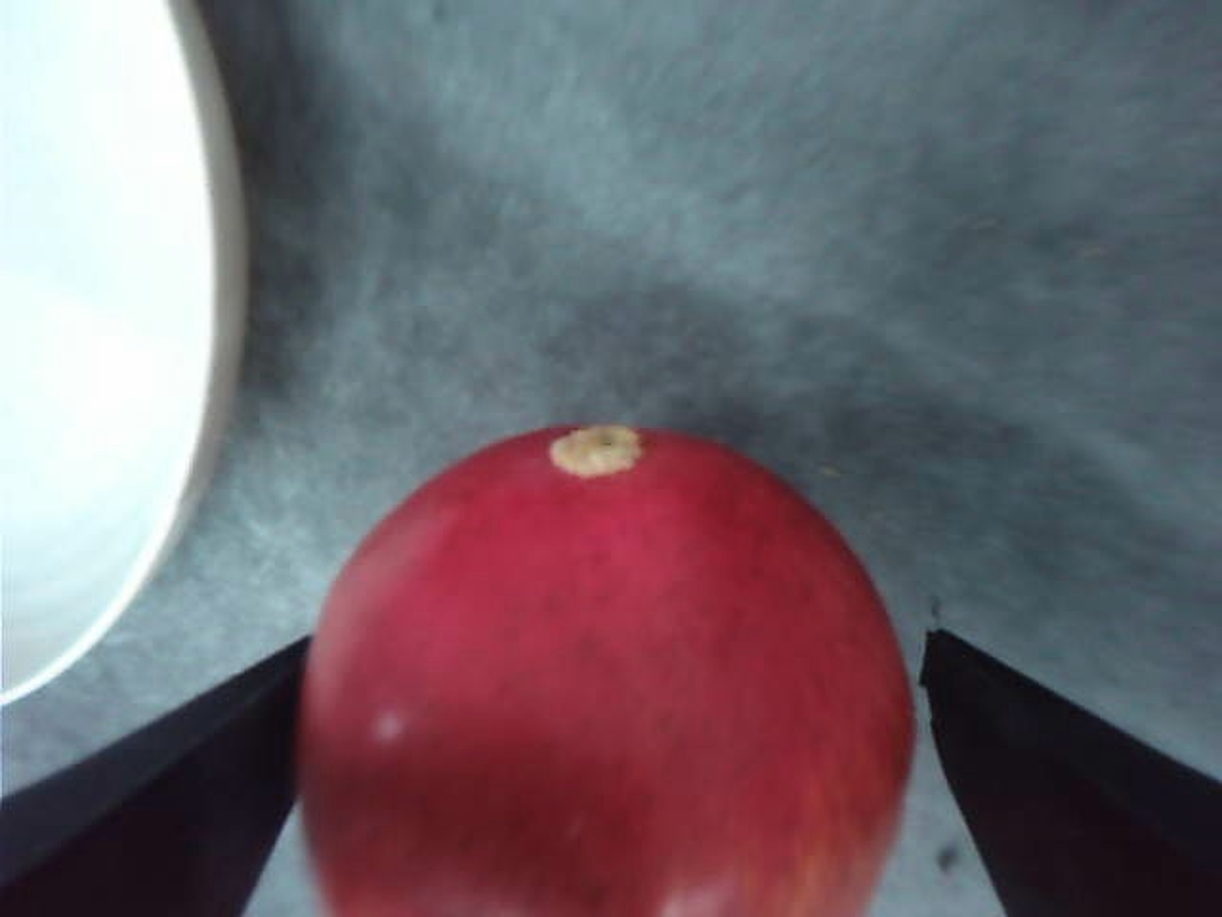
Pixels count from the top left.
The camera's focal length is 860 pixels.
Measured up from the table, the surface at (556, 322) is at 0.000 meters.
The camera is 0.140 meters above the table.
